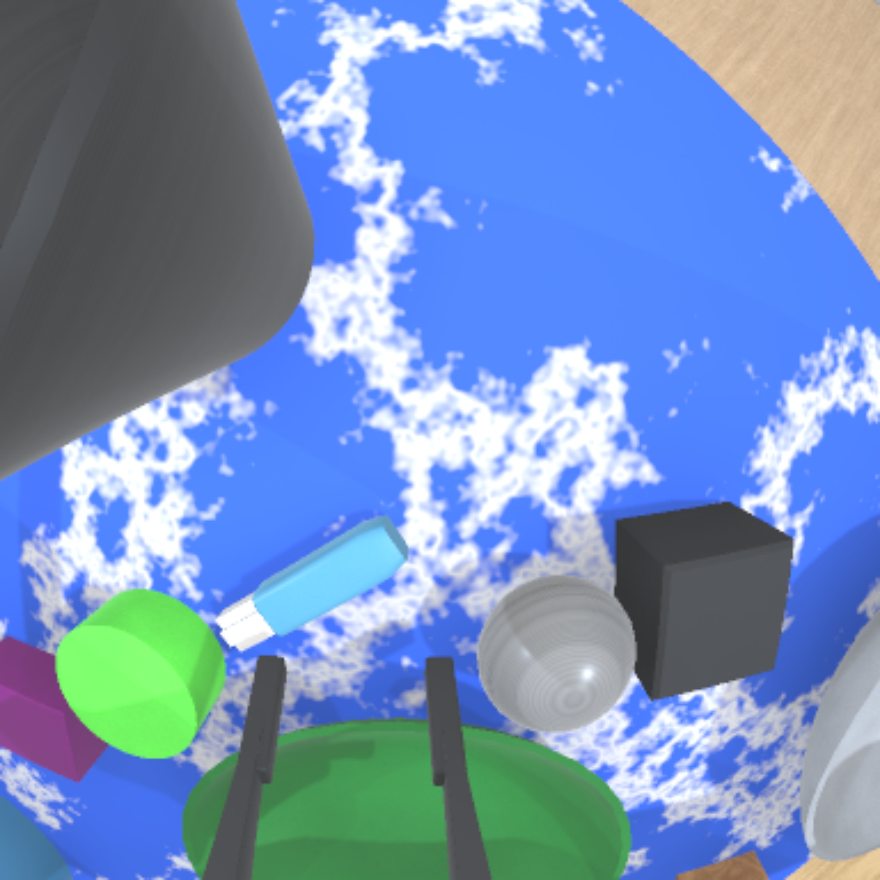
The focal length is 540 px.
Tell the distance of the fingers tips to the cylinder. I estimate 2 inches.
The ball sits on which side of the fingers, left or right? Right, no doubt.
Needed: the hand-frame displacement taking the fingertips to the cube at (702, 594). Head 3 inches right, 1 inch up and 1 inch back.
Left/right offset of the block at (30, 709) with respect to the end effector? My estimate is 4 inches left.
Quick one: in the hand's frame, is the bowl at (397, 810) up or down from the tool line, and how far? 3 inches down in the tool frame.
Between the cup and the plug, which sits closer to the tool tip? The plug sits closer.
